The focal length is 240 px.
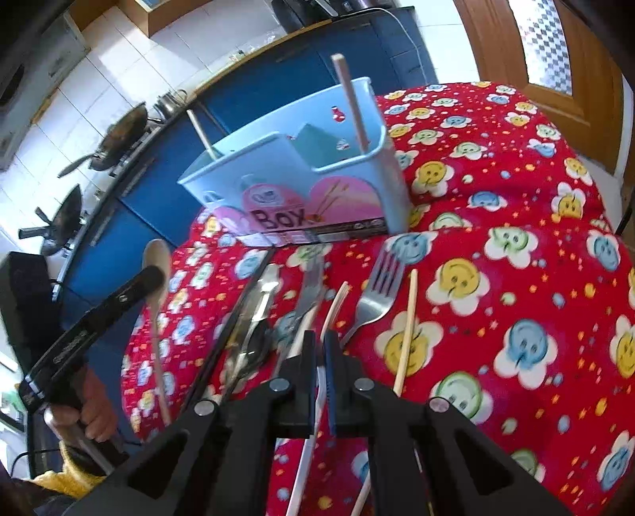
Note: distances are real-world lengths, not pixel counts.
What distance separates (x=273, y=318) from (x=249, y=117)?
0.74 meters

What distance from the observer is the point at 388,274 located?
162 millimetres

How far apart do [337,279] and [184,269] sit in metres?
0.26

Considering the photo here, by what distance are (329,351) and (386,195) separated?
4.47 inches

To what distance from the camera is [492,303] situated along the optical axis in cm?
11.6

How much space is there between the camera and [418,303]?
14.1cm

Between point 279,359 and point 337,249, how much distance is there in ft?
0.33

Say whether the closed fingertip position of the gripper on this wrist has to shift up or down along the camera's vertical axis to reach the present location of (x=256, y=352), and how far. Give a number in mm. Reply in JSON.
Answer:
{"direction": "down", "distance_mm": 21}

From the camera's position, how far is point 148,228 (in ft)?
2.08

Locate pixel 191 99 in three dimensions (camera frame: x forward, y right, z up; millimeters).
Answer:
(506, -377, 521)

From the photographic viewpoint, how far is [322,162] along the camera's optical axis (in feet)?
0.60

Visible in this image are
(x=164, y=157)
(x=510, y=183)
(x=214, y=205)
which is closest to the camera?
(x=510, y=183)

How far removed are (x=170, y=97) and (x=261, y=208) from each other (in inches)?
42.69

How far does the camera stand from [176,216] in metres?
0.68

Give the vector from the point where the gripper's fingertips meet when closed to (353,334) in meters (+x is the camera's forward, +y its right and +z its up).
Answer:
(0.024, 0.021, -0.002)

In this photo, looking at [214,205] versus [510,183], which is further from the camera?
[214,205]

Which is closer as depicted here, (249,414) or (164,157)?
(249,414)

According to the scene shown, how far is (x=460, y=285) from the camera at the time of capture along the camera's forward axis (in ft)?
0.43

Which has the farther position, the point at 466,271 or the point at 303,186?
the point at 303,186

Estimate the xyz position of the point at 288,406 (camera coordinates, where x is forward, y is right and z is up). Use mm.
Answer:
(70, -10, -42)

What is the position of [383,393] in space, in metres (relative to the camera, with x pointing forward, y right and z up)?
(0.071, 0.021, -0.039)

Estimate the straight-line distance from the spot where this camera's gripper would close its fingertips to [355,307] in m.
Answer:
0.04

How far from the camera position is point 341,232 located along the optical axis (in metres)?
0.20

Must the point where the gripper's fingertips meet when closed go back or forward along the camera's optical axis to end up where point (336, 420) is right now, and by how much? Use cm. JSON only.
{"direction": "back", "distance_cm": 6.6}

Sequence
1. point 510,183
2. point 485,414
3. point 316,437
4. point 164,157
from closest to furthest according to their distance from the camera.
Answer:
point 485,414, point 316,437, point 510,183, point 164,157

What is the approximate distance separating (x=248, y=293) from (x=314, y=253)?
2.84 inches

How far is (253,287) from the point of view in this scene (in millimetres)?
222
